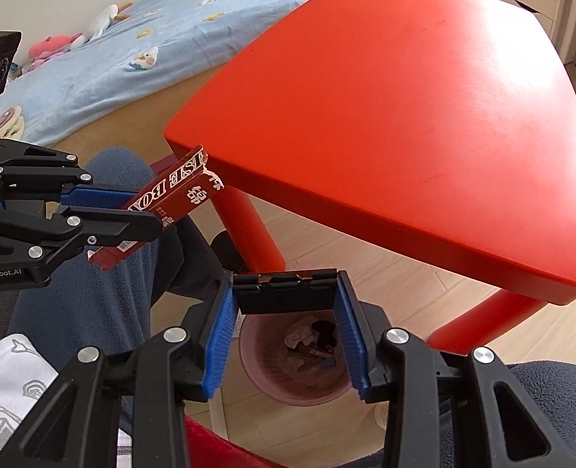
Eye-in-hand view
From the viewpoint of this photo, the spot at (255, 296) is 114 millimeters away.
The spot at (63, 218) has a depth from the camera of 113 millimeters.
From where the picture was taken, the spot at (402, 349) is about 73 millimeters away.
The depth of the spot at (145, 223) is 143 millimeters.
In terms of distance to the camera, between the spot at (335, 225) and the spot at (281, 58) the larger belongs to the spot at (281, 58).
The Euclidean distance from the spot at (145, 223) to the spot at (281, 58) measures 343 millimeters.
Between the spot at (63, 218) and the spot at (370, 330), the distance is 140 millimeters.
